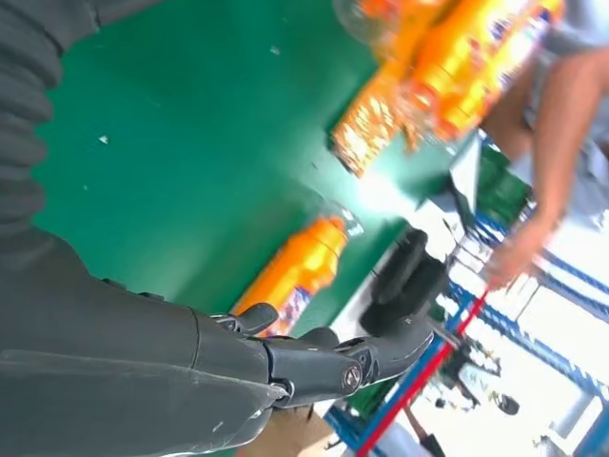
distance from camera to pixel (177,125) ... 0.33 m.
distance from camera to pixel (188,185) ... 0.37 m.
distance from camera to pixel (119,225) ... 0.34 m.
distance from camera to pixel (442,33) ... 0.46 m.
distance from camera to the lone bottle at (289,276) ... 0.49 m.
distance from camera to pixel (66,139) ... 0.27 m.
